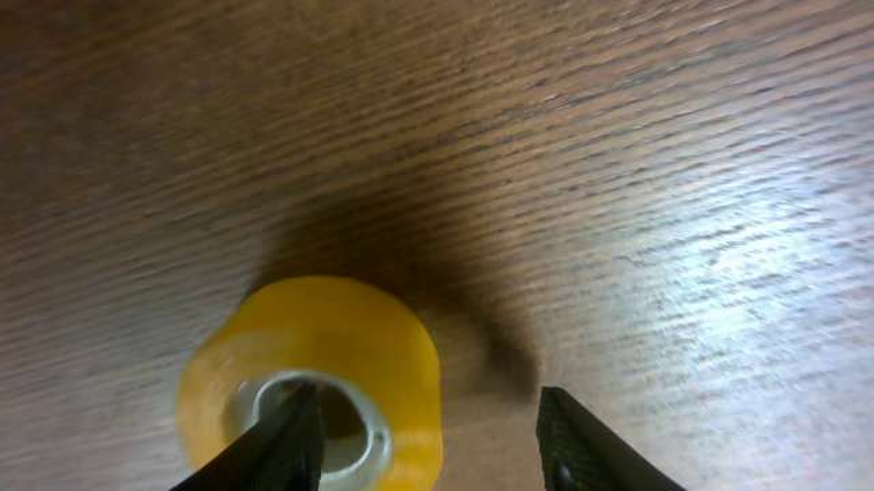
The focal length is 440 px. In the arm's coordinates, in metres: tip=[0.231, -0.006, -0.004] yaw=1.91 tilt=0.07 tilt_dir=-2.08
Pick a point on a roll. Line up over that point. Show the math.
Roll: at (328, 375)
Where the gripper would land: (432, 406)
Offset right in the picture ≈ -0.018 m
Offset up in the picture ≈ 0.016 m
Picture right, in the arm's axes = (cos(yaw), sin(yaw)) = (cos(1.91), sin(1.91)) = (-0.333, 0.943)
Picture up, in the arm's axes = (-sin(yaw), cos(yaw)) = (-0.943, -0.333)
Move = offset right × picture right + offset up × picture up = -0.018 × (-0.333, 0.943) + 0.016 × (-0.943, -0.333) = (-0.009, -0.022) m
New position = tip + move = (0.231, -0.006) + (-0.009, -0.022) = (0.222, -0.028) m
Length of the move = √((-0.009)² + (-0.022)²) = 0.024 m
Lined up to begin with (within 0.02 m)? 0.024 ≥ 0.02, so no
